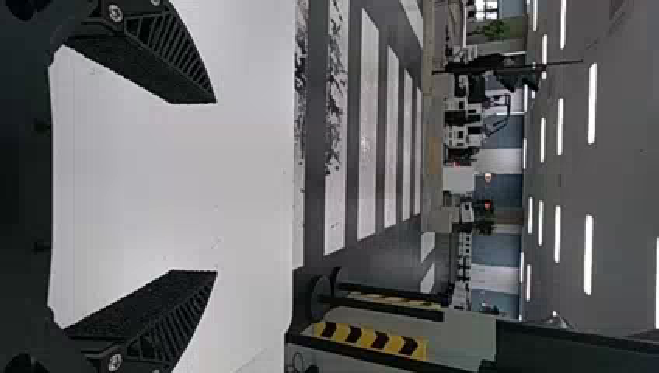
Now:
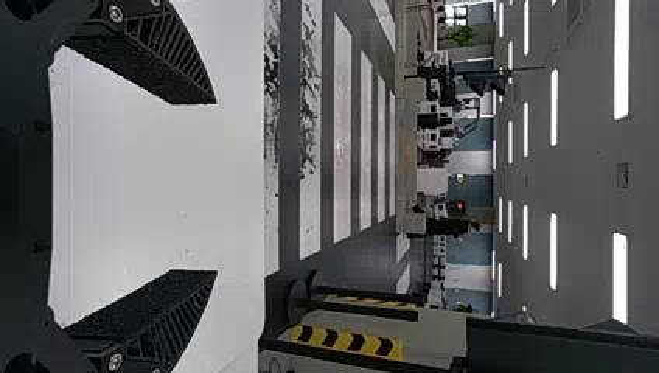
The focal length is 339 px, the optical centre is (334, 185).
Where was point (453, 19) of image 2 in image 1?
[483, 13]
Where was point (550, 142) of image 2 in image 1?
[587, 140]
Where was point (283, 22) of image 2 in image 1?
[310, 18]
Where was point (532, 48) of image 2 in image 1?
[568, 42]
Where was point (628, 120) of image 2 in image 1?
out of view
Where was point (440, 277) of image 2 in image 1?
[465, 278]
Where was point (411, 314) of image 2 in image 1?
[436, 314]
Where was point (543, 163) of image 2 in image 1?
[579, 163]
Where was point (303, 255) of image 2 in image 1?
[328, 251]
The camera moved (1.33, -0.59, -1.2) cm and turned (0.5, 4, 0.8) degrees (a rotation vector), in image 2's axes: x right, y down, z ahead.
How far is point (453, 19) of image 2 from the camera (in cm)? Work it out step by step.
In image 1: (483, 13)
Lens distortion: small
Corrected for the turn = (483, 13) rotated by (-0.5, -4, -0.8) degrees = (453, 19)
Disparity in x = 453 − 453 = 0 px, too small to triangulate
Depth ≈ 1089.8 cm
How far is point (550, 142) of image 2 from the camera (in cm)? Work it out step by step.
In image 1: (587, 140)
Lens distortion: small
Corrected for the turn = (587, 140) rotated by (-0.5, -4, -0.8) degrees = (551, 142)
Disparity in x = 551 − 550 = 1 px, too small to triangulate
Depth ≈ 581.4 cm
